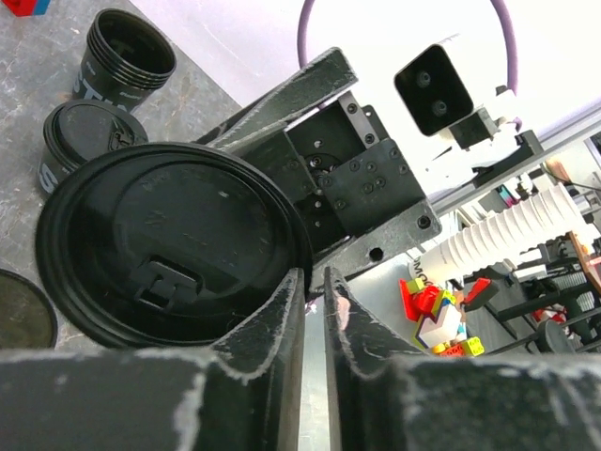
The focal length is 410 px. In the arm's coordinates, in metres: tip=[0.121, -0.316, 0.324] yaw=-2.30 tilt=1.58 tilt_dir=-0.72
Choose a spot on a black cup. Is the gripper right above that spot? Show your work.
Black cup: at (128, 66)
Where the gripper would land: (53, 438)
Gap right in the picture: about -0.086 m (measured parallel to the ground, though from here the point appears right of the landing spot)
Gap up in the picture: about 0.312 m
Picture right, in the arm's axes = (cos(yaw), sin(yaw)) = (cos(-2.30), sin(-2.30)) = (-0.666, -0.746)
Picture up, in the arm's axes = (-sin(yaw), cos(yaw)) = (0.746, -0.666)
Move = gap right * picture right + gap up * picture up = -0.086 * (-0.666, -0.746) + 0.312 * (0.746, -0.666) = (0.290, -0.144) m
Goal = tip + move = (0.121, -0.316) + (0.290, -0.144) = (0.411, -0.460) m
Distance to move = sqrt(0.290^2 + (-0.144)^2) = 0.324 m
Lined up (within 0.02 m)? 0.324 >= 0.02, so no
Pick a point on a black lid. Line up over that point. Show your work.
Black lid: at (91, 129)
Where the gripper would land: (53, 438)
Gap right in the picture: about -0.085 m (measured parallel to the ground, though from here the point appears right of the landing spot)
Gap up in the picture: about 0.223 m
Picture right, in the arm's axes = (cos(yaw), sin(yaw)) = (cos(-2.30), sin(-2.30)) = (-0.666, -0.746)
Picture up, in the arm's axes = (-sin(yaw), cos(yaw)) = (0.746, -0.666)
Move = gap right * picture right + gap up * picture up = -0.085 * (-0.666, -0.746) + 0.223 * (0.746, -0.666) = (0.223, -0.085) m
Goal = tip + move = (0.121, -0.316) + (0.223, -0.085) = (0.344, -0.401) m
Distance to move = sqrt(0.223^2 + (-0.085)^2) = 0.239 m
Lined up to begin with (within 0.02 m)? 0.239 >= 0.02, so no
